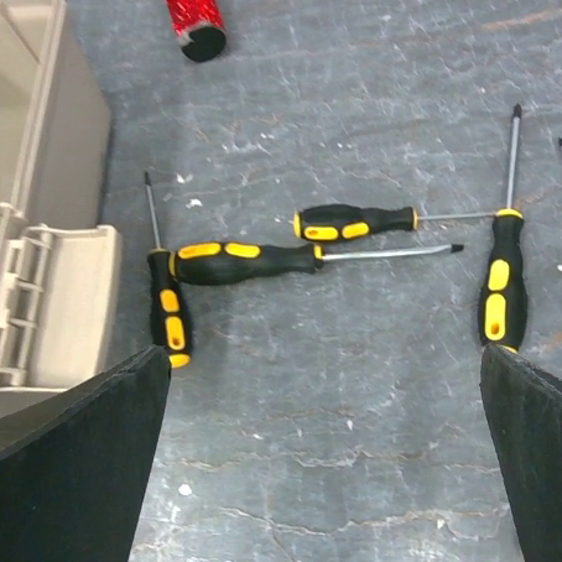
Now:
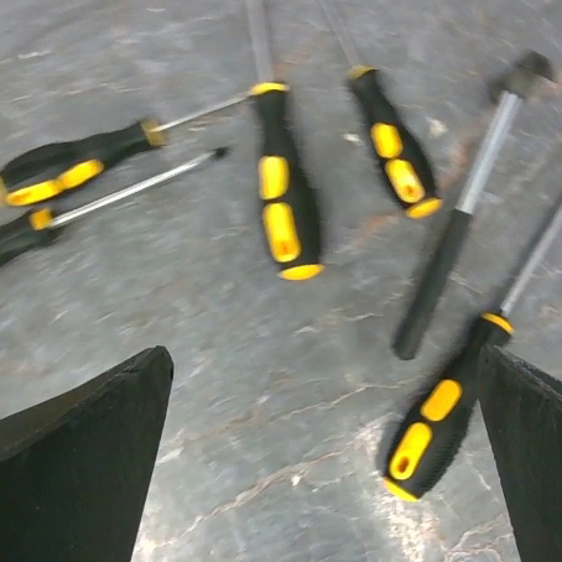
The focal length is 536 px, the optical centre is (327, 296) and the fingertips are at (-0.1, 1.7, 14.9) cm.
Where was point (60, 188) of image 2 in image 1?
[338, 235]
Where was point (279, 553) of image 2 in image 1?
out of view
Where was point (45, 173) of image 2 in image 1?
[334, 222]
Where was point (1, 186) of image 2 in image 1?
[303, 221]
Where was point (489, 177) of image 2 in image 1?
out of view
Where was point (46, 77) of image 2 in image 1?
[348, 161]
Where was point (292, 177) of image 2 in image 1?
[513, 280]
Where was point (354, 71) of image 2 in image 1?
out of view
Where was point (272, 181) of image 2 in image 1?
[499, 278]
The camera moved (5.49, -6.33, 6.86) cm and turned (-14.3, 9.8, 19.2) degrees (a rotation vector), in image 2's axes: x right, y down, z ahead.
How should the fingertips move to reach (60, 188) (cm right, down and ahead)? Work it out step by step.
Same point in image 1: (338, 235)
Lens distortion: small
With the camera's turn undone = (338, 235) rotated by (14.3, -9.8, -19.2) degrees = (199, 109)
Disparity in x = 199 - 60 = 139 px
Pixels from centre = 199 - 327 = -128 px
Depth = (focal length * move right - pixels from centre * move ahead) / disparity = (536 * 5.49 - (-128) * 6.86) / 139 = (2942.64 - (-878.08)) / 139 = 3820.72 / 139 = 27.5 cm
Right of the camera: about -13.9 cm
Down from the camera: about -5.6 cm
Offset = (right, down, depth) - fingertips = (-13.9, -5.6, 27.5) - (-0.1, 1.7, 14.9) = (-13.8, -7.3, 12.6) cm
Between the fingers? no
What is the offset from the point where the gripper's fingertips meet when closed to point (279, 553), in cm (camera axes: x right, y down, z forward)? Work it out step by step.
Same point in image 1: out of view, so can't triangulate
Estimated depth: about 27.7 cm
Right of the camera = (x - centre x) * depth / focal length = (279 - 327) * 27.7 / 536 = -2.5 cm
Down from the camera = (y - centre y) * depth / focal length = (553 - 296) * 27.7 / 536 = 13.3 cm
Offset = (right, down, depth) - fingertips = (-2.5, 13.3, 27.7) - (-0.1, 1.7, 14.9) = (-2.4, 11.6, 12.8) cm
Between the fingers? no
